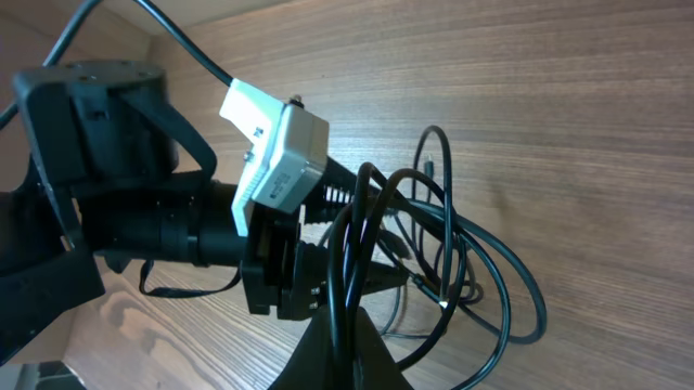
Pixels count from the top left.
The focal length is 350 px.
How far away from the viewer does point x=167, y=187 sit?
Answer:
Roughly 0.218 m from the viewpoint.
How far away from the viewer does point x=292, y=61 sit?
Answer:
Roughly 0.559 m from the viewpoint.
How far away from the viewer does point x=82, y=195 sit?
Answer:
Roughly 0.195 m from the viewpoint.
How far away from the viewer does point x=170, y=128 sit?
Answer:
Roughly 0.198 m from the viewpoint.
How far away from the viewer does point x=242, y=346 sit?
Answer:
Roughly 0.499 m from the viewpoint.
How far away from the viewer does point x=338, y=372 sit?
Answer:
Roughly 0.070 m from the viewpoint.
